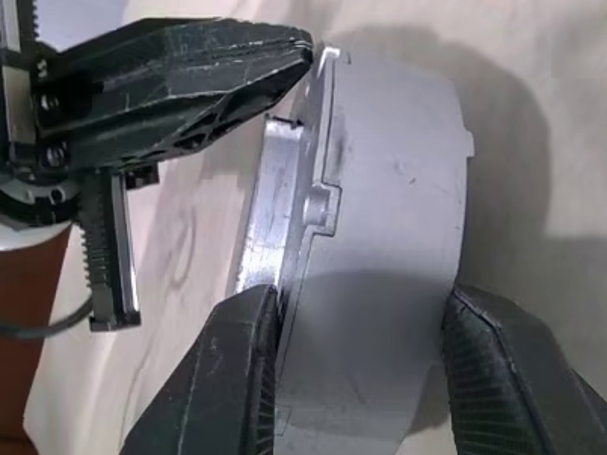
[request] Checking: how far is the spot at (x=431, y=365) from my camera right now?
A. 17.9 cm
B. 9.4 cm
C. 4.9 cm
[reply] B
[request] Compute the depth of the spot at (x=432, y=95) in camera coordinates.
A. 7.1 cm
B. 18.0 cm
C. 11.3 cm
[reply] C
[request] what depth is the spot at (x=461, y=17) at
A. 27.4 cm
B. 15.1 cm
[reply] B
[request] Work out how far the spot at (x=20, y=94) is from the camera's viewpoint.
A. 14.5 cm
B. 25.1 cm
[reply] A
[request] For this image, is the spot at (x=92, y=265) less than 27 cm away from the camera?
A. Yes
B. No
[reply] A
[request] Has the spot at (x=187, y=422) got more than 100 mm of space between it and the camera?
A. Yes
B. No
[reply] B
